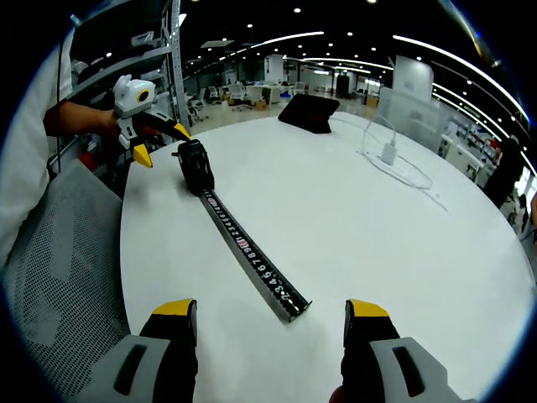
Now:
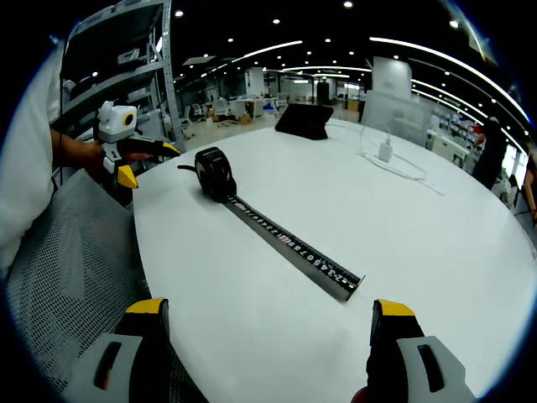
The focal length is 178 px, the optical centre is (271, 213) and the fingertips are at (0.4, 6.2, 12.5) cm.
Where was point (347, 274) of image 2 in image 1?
[295, 294]
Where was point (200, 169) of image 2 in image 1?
[181, 161]
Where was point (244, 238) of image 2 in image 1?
[209, 237]
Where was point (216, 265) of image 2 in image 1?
[178, 261]
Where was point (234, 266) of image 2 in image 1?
[192, 264]
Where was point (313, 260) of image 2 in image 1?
[263, 272]
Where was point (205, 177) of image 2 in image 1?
[187, 171]
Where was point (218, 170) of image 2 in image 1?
[195, 165]
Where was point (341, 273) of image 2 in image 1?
[289, 291]
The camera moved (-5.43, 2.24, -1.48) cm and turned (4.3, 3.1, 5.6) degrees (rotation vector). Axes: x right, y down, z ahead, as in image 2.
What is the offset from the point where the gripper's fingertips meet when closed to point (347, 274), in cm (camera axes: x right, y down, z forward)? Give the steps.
In image 1: (295, 294)
Lens distortion: too large to triangulate
Depth ≈ 16.1 cm
Right of the camera ≈ 7.7 cm
Down from the camera ≈ 6.1 cm
From the fingertips = (right, down, depth) - fingertips = (7.7, 6.1, 16.1) - (0.4, 6.2, 12.5) = (7.3, -0.1, 3.6) cm
Would the fingertips close on that exact spot? no
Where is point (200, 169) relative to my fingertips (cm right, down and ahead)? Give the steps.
In image 1: (181, 161)
Lens distortion: too large to triangulate
Depth ≈ 28.8 cm
Right of the camera ≈ -12.3 cm
Down from the camera ≈ -7.8 cm
From the fingertips = (right, down, depth) - fingertips = (-12.3, -7.8, 28.8) - (0.4, 6.2, 12.5) = (-12.7, -14.0, 16.3) cm
Would the fingertips close on that exact spot? no
